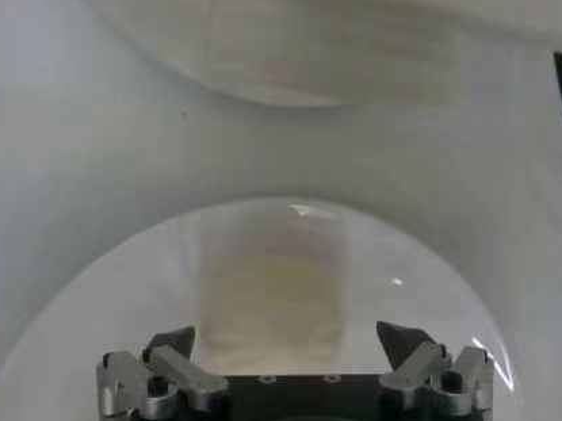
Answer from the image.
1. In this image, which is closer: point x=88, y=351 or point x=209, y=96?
Pretty sure it's point x=88, y=351.
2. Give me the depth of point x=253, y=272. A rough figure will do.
About 10 in from the camera.
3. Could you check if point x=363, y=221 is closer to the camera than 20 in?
Yes.
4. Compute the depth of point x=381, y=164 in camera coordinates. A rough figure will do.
I'd estimate 11 in.
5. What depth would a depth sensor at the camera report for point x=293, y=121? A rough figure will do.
Point x=293, y=121 sits about 11 in away.
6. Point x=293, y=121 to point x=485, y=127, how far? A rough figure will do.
Best guess: 5 in.
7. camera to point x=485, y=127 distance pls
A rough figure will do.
Point x=485, y=127 sits about 12 in away.
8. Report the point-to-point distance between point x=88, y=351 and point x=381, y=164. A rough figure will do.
The distance is about 8 in.
